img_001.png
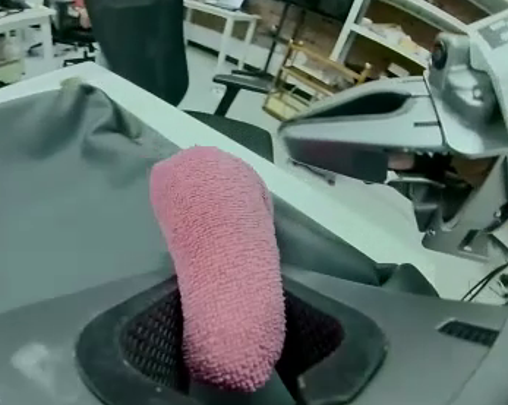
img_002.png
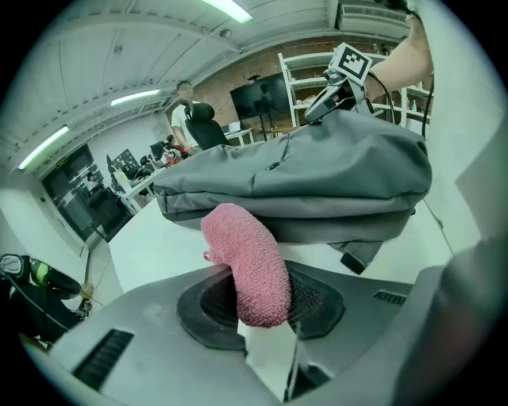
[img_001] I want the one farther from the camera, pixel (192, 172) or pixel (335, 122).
Pixel (335, 122) is farther.

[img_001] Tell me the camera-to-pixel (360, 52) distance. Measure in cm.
Its depth is about 195.9 centimetres.

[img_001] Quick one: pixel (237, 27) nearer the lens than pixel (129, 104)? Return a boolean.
false

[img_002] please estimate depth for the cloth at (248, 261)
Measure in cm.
Roughly 7.4 centimetres.

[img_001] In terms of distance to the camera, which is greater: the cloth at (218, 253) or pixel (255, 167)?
Farther: pixel (255, 167)

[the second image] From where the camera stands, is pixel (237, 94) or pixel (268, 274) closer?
Pixel (268, 274) is nearer the lens.

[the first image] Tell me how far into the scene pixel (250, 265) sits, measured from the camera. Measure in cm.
It's roughly 7.4 centimetres from the lens.

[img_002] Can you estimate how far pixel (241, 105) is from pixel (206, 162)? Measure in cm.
Around 282.9 centimetres, point to point.

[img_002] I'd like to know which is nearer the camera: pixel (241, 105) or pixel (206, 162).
The closer one is pixel (206, 162).

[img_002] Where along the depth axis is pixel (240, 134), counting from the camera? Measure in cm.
Approximately 240.8 centimetres.

